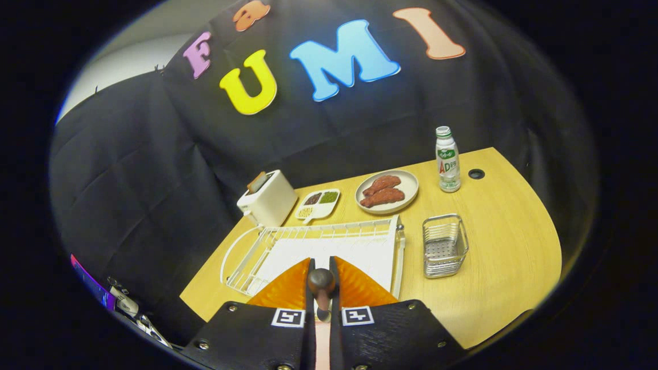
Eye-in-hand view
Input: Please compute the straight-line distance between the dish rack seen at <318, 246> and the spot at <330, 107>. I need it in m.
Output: Estimated: 0.572 m.
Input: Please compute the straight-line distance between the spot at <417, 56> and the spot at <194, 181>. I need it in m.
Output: Estimated: 1.311 m.
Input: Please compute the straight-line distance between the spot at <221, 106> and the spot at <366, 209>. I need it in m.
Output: Estimated: 0.873 m.
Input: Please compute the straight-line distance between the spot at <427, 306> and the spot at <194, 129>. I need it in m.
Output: Estimated: 1.316 m.
